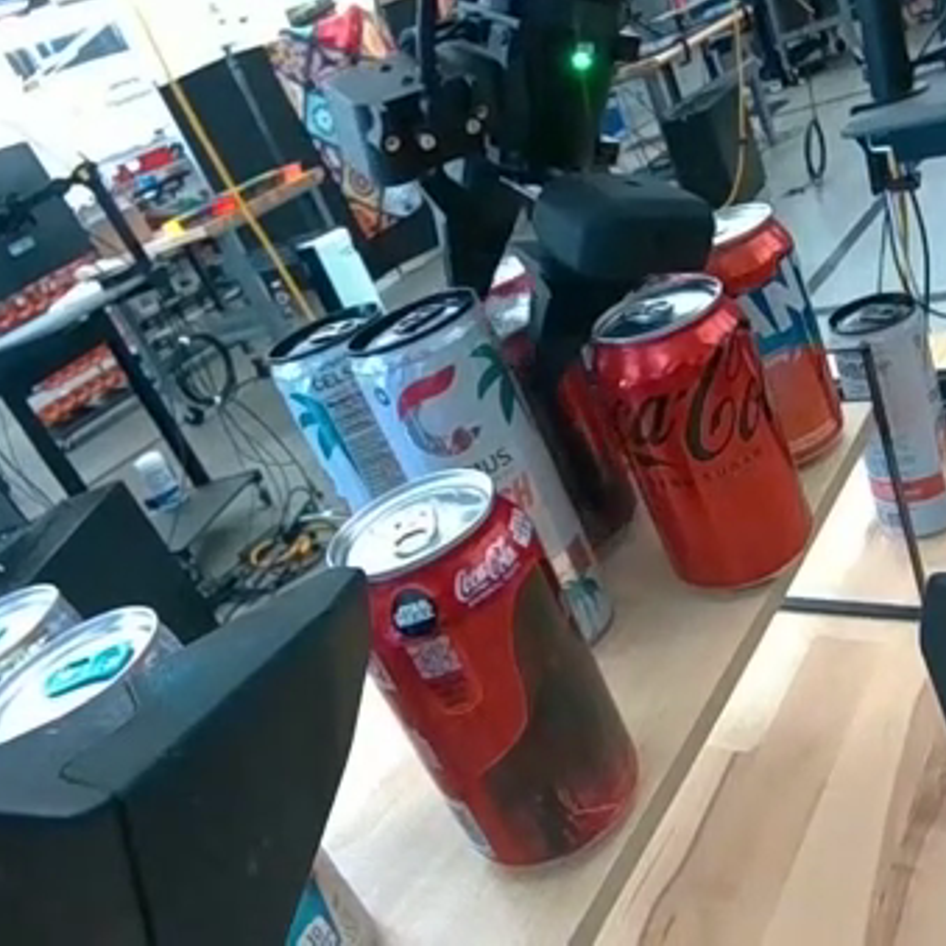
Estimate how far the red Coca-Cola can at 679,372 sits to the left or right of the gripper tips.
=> The left-right offset of the red Coca-Cola can at 679,372 with respect to the end effector is 0.032 m to the right.
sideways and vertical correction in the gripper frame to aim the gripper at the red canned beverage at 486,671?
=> The alignment correction needed for the red canned beverage at 486,671 in the gripper frame is 0.033 m to the left and 0.091 m down.
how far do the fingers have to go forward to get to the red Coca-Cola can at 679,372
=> Only counting the approach direction, the red Coca-Cola can at 679,372 is forward of the fingertip plane by 0.241 m.
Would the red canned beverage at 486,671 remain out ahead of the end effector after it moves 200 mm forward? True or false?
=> false
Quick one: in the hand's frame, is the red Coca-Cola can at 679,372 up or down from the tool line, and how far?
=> In the gripper's frame, the vertical correction needed to align with the red Coca-Cola can at 679,372 is 0.035 m down.
